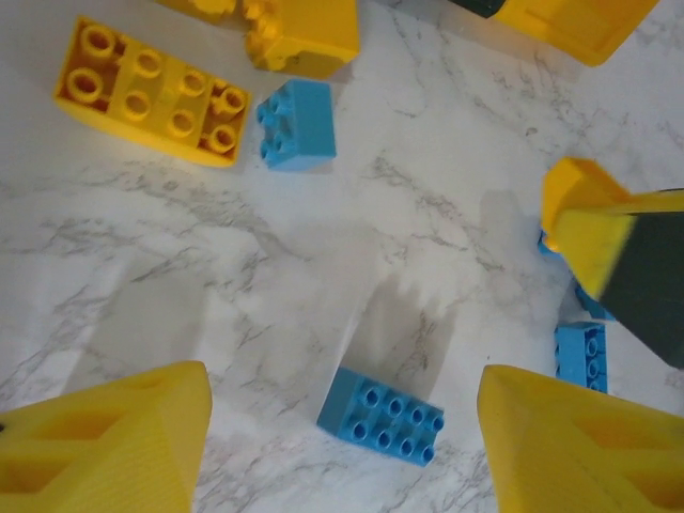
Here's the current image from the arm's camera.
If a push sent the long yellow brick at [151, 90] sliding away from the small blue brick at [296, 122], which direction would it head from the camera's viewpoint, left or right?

left

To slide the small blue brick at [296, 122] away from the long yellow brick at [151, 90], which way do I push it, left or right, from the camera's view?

right

